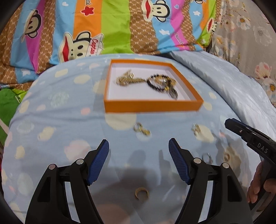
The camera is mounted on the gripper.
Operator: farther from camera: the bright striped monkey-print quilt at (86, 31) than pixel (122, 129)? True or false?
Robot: True
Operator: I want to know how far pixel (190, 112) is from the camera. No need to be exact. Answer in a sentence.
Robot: The distance between the lens and pixel (190, 112) is 22 cm.
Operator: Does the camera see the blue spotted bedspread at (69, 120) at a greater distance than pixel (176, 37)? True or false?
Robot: False
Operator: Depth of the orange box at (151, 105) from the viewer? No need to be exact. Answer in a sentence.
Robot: The orange box at (151, 105) has a depth from the camera of 19 cm.
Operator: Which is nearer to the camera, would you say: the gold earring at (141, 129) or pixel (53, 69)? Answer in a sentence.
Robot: The nearer to the camera, of the gold earring at (141, 129) and pixel (53, 69), is the gold earring at (141, 129).
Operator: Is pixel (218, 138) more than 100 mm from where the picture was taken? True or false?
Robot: True
